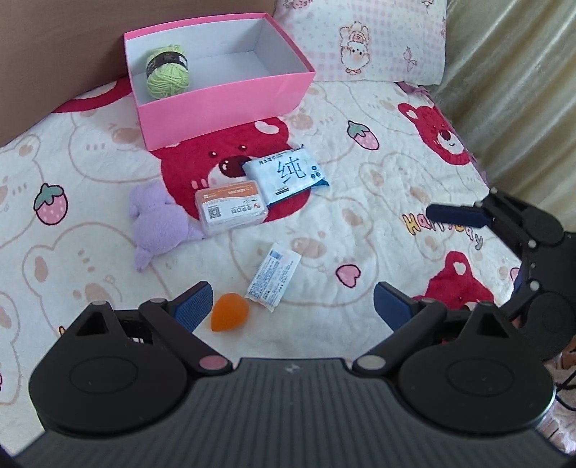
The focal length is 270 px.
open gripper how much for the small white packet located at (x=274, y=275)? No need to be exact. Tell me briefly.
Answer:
Close to 43 millimetres.
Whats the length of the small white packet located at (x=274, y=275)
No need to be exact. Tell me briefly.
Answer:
Approximately 84 millimetres.
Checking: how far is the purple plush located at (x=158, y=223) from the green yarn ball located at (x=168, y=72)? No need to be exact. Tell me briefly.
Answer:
Roughly 249 millimetres.
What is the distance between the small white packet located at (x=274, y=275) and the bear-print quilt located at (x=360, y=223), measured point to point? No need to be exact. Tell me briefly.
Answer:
About 182 millimetres.
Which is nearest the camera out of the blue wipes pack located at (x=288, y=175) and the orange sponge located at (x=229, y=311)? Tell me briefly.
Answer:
Going with the orange sponge.
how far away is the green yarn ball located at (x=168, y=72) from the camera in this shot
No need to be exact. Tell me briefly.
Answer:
352 millimetres.
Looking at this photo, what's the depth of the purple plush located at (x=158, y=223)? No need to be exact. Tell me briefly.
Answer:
309 millimetres or so.
